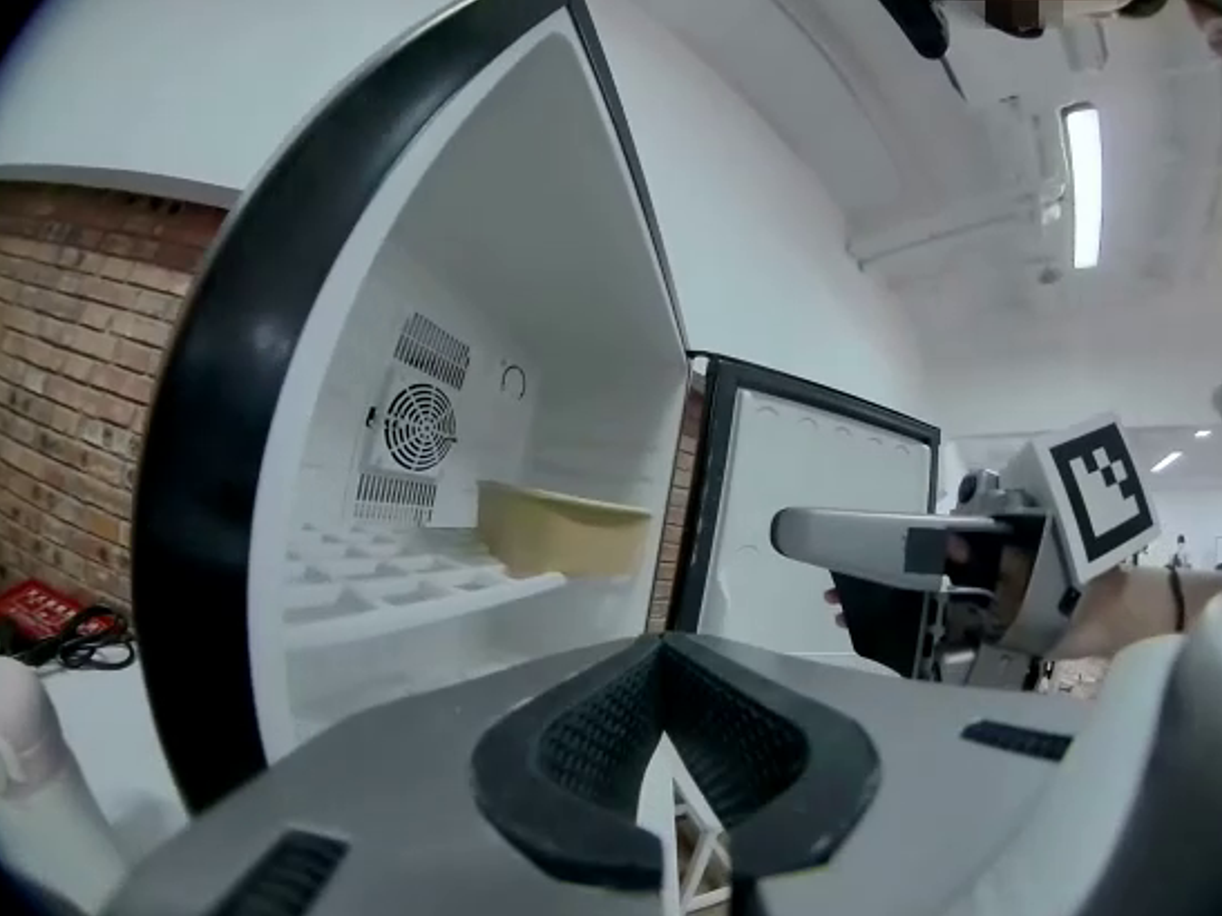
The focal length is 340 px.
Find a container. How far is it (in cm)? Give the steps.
Position in the image: (561, 530)
Endpoints: (553, 572), (567, 497)
Size in pixels = sqrt((567 - 553)**2 + (572 - 497)**2) = 76 px
Physical size ~ 4.6 cm
Distance = focal length * physical size / size in pixels = 340 * 4.6 / 76 = 20.6 cm
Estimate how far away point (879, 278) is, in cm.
210.3
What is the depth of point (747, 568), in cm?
39.6
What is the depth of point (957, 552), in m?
0.112
